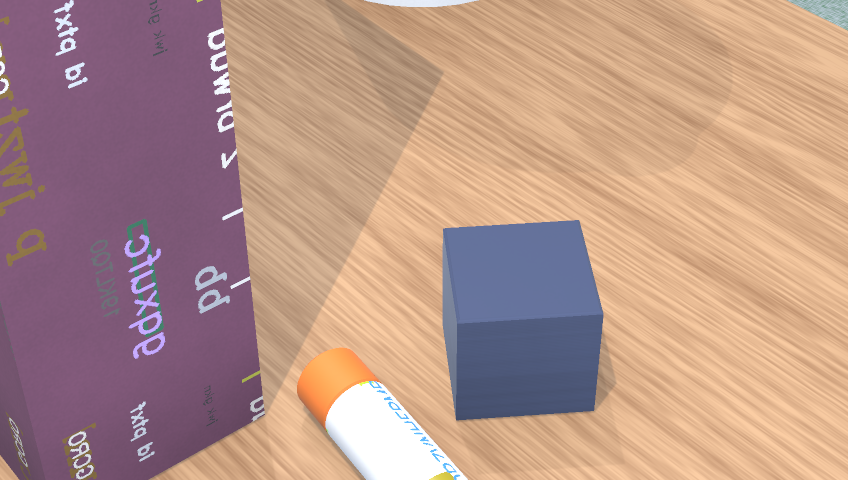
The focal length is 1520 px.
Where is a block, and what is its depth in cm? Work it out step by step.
Pixel: (520, 319)
Edges: (516, 224), (529, 414)
Size in the image = √((529 - 516)² + (414 - 224)²) = 190 px
Actual size ≈ 4.6 cm
Depth = focal length × actual size / size in the image = 1520 × 4.6 / 190 = 36.8 cm
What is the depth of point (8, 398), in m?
0.325
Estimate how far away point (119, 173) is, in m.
0.298
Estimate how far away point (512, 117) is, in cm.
45.9
